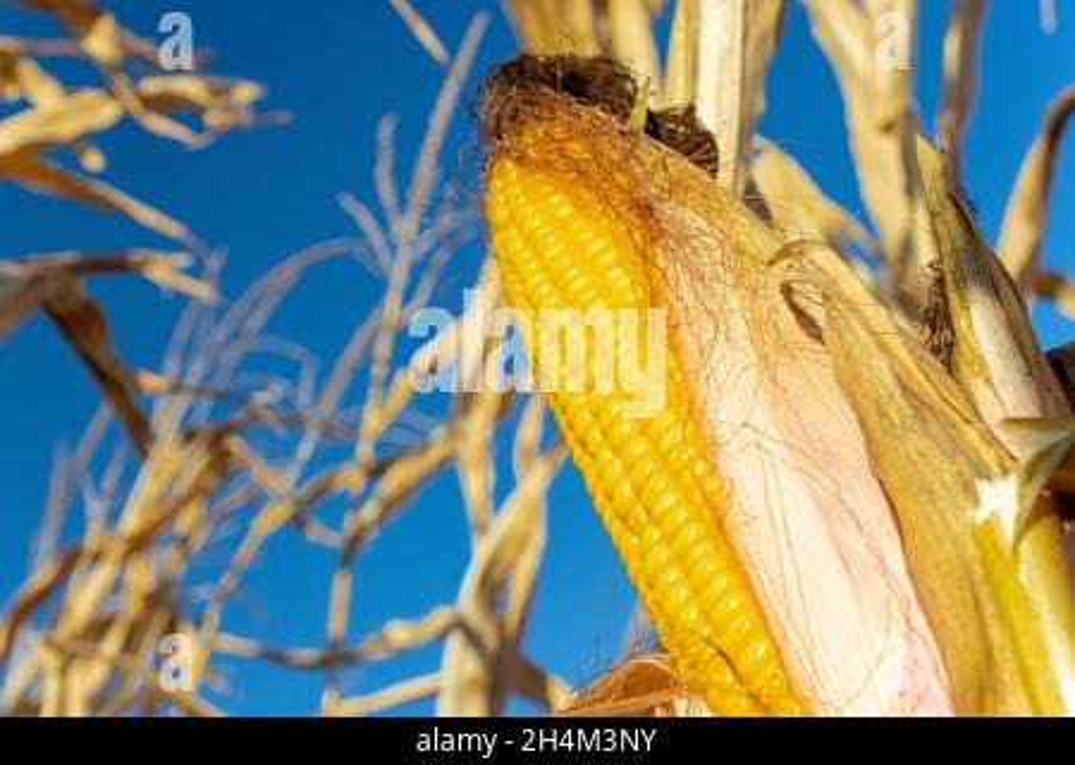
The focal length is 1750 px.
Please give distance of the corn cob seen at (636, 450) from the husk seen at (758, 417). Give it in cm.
4.1 cm
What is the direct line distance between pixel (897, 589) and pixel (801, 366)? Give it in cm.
7.6 cm
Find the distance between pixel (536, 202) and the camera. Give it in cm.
53.8 cm
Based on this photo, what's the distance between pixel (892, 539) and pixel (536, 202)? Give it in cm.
17.9 cm
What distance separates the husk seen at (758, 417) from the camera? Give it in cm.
44.2 cm
